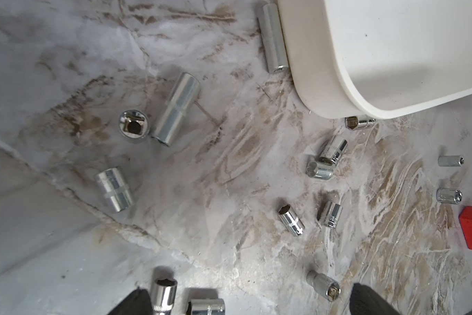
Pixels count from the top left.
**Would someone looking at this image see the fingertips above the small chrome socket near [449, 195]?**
No.

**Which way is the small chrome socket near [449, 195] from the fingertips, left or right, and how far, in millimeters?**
From here, 260 millimeters to the right.

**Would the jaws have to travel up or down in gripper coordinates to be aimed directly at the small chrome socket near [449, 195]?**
Go down.

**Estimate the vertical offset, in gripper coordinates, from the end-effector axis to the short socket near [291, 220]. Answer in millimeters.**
The gripper should go 39 millimeters down.

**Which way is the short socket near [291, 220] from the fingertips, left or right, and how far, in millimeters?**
From here, 33 millimeters to the right.

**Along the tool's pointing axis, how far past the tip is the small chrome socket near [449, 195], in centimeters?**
About 19.4 centimeters along the axis.

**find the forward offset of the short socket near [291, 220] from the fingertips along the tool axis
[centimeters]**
9.5 centimeters more.

